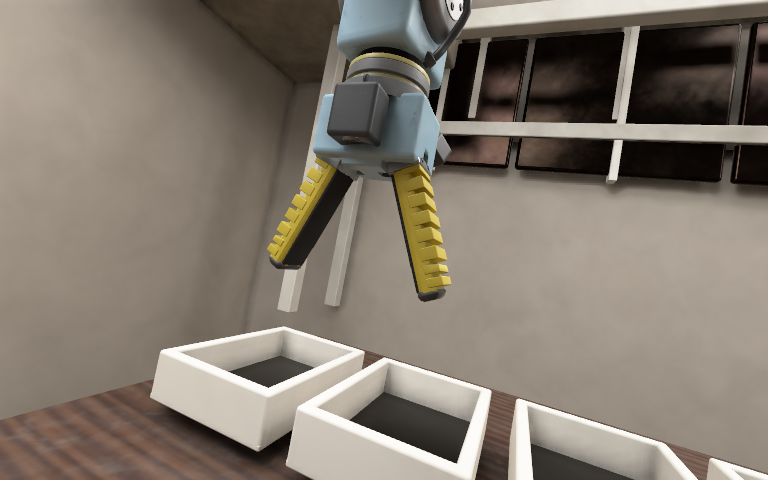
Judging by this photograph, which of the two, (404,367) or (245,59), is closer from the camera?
(404,367)

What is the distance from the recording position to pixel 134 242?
65.51 inches

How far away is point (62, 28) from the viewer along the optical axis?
4.283 feet

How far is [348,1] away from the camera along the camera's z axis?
0.793 ft

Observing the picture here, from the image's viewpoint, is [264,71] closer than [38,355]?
No

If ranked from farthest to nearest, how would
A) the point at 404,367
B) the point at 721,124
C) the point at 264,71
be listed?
the point at 264,71 > the point at 721,124 > the point at 404,367

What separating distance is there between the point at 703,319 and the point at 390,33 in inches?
78.05

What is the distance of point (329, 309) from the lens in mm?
2202

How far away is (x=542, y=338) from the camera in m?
1.732

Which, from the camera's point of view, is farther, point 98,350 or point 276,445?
point 98,350

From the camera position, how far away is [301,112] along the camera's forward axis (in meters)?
2.472

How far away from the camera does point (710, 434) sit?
1.456 m

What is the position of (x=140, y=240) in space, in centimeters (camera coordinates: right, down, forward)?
(-122.0, 0.3, 168.9)

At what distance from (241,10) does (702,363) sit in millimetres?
2822

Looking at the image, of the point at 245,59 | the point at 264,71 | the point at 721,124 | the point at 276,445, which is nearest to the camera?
the point at 276,445

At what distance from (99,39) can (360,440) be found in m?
1.875

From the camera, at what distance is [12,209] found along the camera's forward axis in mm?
1254

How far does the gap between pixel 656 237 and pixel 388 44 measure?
189.4cm

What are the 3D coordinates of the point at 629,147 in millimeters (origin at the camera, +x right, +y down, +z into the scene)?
(1173, -442, 1610)

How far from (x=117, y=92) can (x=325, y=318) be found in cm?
158.6

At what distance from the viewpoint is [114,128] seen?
1.514 meters

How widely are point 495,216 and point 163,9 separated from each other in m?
1.970

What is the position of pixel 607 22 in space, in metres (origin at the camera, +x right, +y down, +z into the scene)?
(0.906, -0.881, 1.365)
